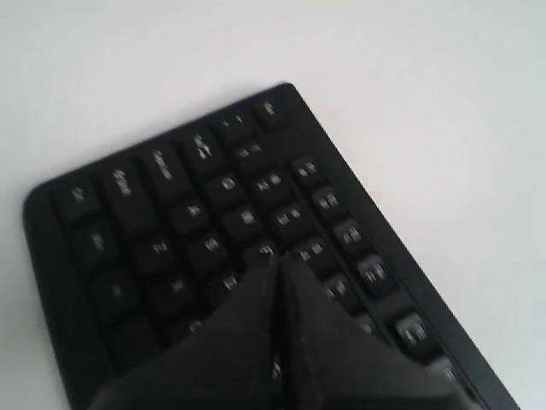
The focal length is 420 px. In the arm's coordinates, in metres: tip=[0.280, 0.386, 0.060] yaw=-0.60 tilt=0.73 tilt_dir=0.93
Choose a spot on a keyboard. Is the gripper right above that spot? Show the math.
Keyboard: at (145, 237)
Going straight down, the gripper lands at: (264, 323)
Offset right in the picture ~ -0.052 m
Offset up in the picture ~ 0.033 m
Picture right, in the arm's axes = (cos(yaw), sin(yaw)) = (cos(-0.60), sin(-0.60)) = (0.825, -0.565)
Picture up, in the arm's axes = (-sin(yaw), cos(yaw)) = (0.565, 0.825)
Move = offset right * picture right + offset up * picture up = -0.052 * (0.825, -0.565) + 0.033 * (0.565, 0.825) = (-0.024, 0.057) m
Goal = tip + move = (0.280, 0.386) + (-0.024, 0.057) = (0.256, 0.443) m
Distance to move = sqrt((-0.024)**2 + 0.057**2) = 0.062 m
Lined up (within 0.02 m)? 0.062 >= 0.02, so no
